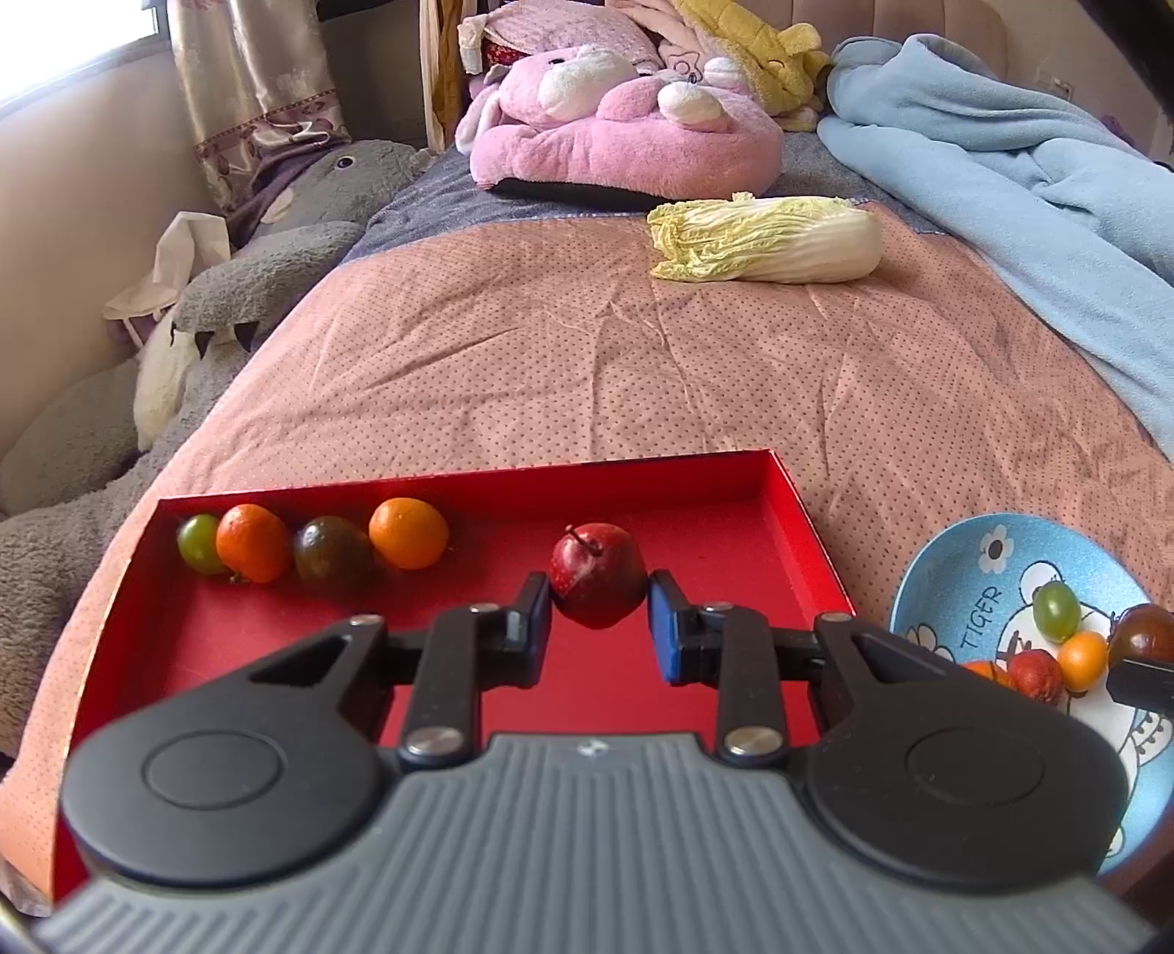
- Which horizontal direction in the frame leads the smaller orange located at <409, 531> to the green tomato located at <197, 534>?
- left
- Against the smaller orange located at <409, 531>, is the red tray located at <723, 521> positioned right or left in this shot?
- right
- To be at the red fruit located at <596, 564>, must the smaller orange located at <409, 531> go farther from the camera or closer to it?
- closer
